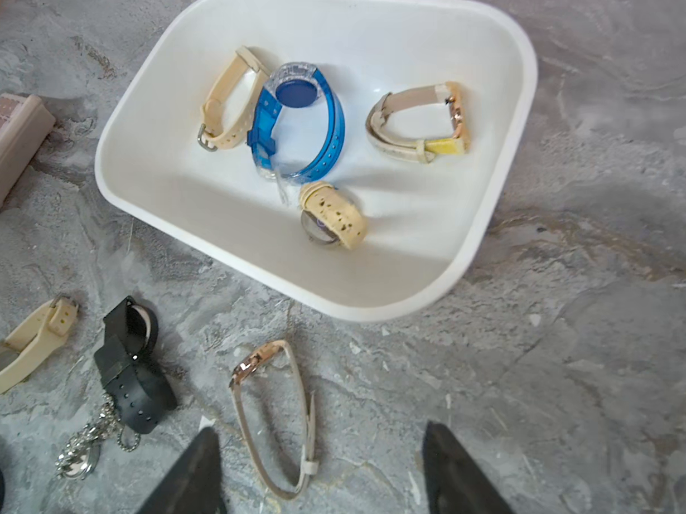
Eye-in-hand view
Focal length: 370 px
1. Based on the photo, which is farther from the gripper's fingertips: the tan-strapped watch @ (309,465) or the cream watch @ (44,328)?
the cream watch
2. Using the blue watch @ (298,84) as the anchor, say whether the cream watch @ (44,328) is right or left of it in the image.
left
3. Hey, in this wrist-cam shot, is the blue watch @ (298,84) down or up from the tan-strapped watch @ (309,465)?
up
